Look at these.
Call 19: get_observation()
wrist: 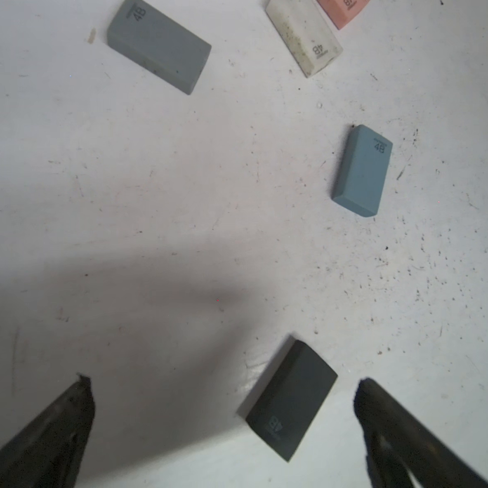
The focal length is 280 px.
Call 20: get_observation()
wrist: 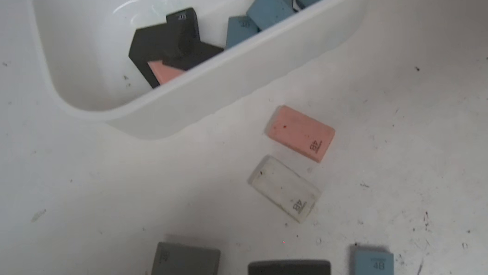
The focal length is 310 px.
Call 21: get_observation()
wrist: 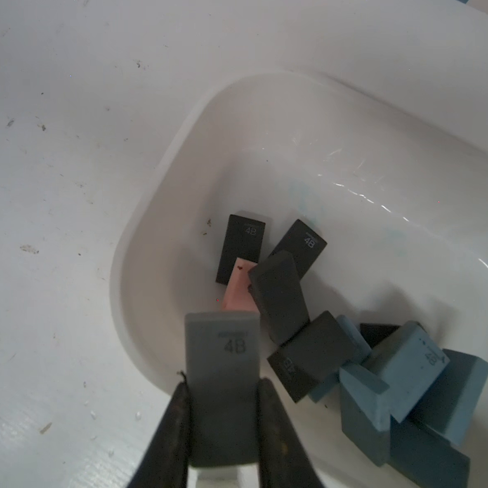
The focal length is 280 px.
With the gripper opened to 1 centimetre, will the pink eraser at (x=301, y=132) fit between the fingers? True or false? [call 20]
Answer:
false
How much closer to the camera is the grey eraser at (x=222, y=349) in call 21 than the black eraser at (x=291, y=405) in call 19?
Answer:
3.9 centimetres
